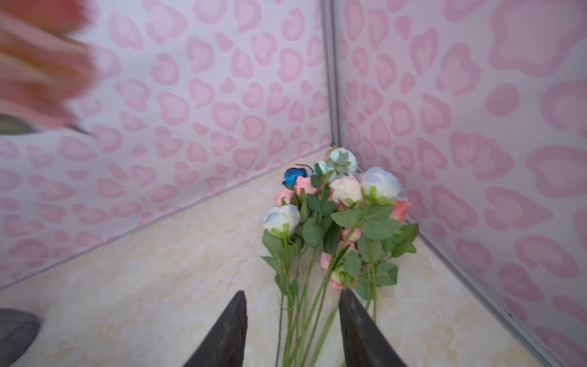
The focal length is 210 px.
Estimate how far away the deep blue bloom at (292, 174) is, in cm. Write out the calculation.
Real size ≈ 6.3 cm
Endpoints: (282, 181), (304, 168)
Size in pixels = √((304 − 282)² + (181 − 168)²) = 26 px
Depth = focal length × real size / size in pixels = 210 × 6.3 / 26 = 50.9 cm
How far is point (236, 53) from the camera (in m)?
0.466
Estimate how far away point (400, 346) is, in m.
0.299
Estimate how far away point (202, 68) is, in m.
0.461
